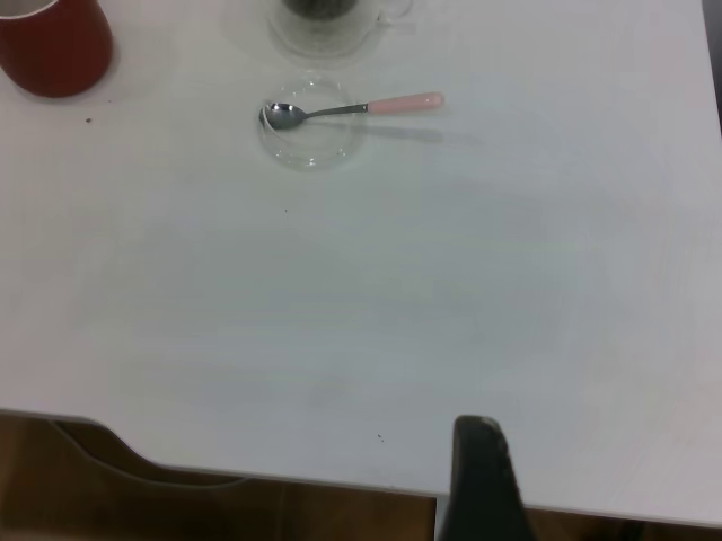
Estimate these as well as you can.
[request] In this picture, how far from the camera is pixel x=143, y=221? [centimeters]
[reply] I'd say 52.8 cm.
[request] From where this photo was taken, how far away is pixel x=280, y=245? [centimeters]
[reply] Pixel x=280, y=245 sits about 52.1 cm away.
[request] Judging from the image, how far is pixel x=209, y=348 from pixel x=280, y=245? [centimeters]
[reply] About 9.4 cm, straight-line.
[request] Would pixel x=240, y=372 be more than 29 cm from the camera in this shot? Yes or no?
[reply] yes
